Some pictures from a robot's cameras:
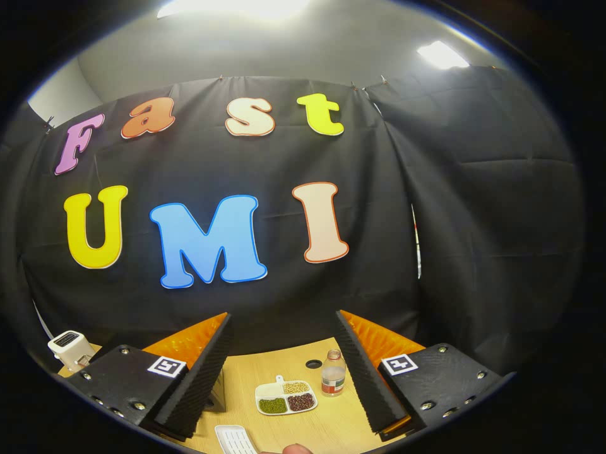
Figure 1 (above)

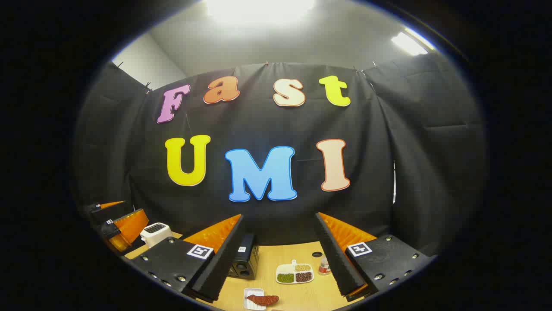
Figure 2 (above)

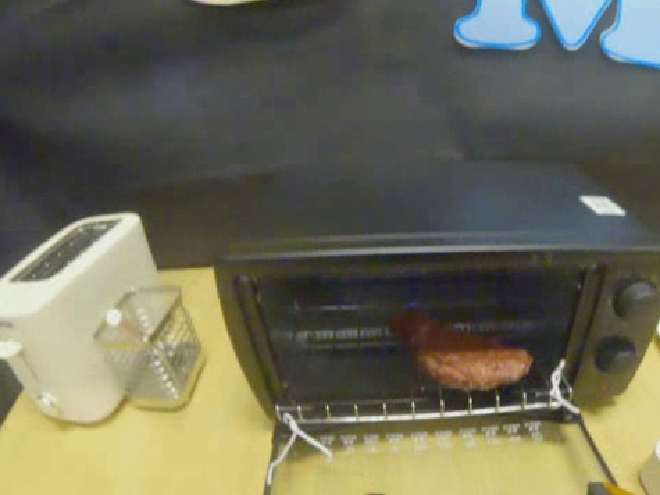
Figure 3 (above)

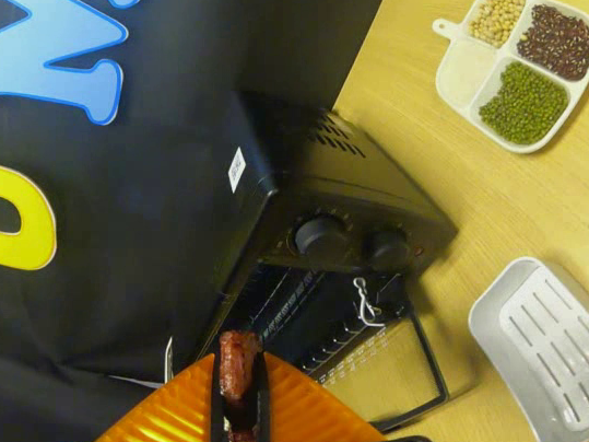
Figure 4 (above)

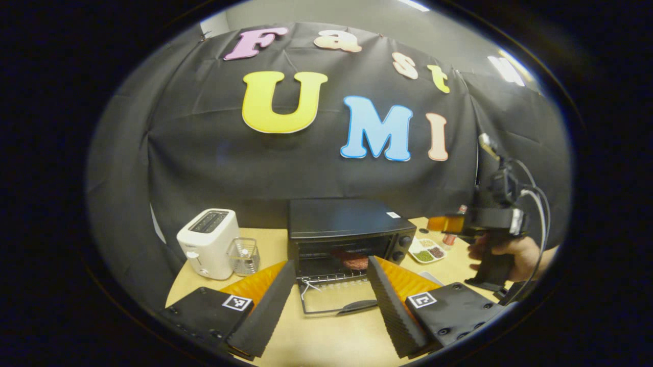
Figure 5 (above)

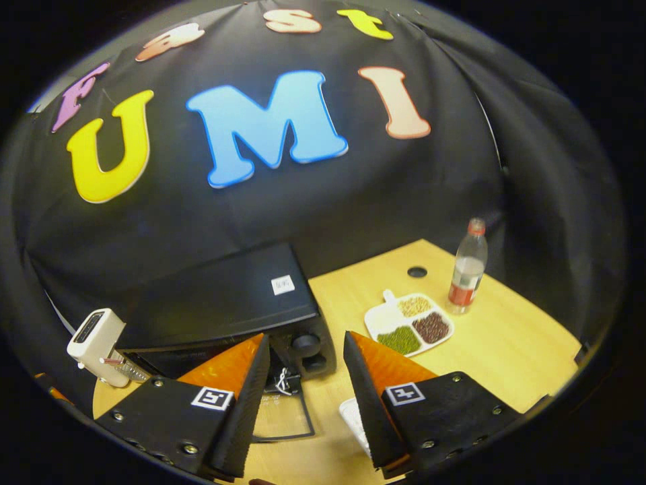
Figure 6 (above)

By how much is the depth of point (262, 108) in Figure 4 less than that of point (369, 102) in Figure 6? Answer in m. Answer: 0.113 m
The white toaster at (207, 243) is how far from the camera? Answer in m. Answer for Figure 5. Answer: 0.300 m
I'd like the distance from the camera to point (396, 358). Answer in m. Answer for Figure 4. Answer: 0.333 m
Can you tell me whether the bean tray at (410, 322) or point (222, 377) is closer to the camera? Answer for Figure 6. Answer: Point (222, 377)
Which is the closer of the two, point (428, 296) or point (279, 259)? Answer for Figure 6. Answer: Point (279, 259)
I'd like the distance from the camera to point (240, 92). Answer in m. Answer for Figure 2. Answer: 0.689 m
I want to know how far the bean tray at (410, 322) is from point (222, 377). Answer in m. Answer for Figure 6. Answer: 0.392 m
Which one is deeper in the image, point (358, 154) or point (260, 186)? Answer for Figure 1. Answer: Point (358, 154)
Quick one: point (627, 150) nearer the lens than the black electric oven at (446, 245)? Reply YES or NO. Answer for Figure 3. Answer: NO
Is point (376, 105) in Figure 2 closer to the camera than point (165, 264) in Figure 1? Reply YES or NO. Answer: NO
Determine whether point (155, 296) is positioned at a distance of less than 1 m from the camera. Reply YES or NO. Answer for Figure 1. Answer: YES
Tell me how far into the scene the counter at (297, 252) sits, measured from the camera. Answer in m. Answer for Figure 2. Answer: 0.555 m
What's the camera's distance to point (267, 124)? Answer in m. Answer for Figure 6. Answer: 0.408 m
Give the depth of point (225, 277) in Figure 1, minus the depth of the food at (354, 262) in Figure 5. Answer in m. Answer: 0.173 m
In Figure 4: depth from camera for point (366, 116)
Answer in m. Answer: 0.453 m
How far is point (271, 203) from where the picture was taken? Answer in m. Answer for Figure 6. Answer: 0.479 m
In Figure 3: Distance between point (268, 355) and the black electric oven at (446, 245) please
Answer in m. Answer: 0.176 m
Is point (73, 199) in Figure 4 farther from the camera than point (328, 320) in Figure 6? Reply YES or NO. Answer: YES
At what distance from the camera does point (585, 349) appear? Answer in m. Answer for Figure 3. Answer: 0.304 m
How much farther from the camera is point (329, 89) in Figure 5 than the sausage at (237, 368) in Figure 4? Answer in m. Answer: 0.480 m
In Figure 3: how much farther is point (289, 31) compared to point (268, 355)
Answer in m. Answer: 0.186 m
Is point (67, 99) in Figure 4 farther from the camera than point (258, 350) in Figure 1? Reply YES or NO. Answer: NO
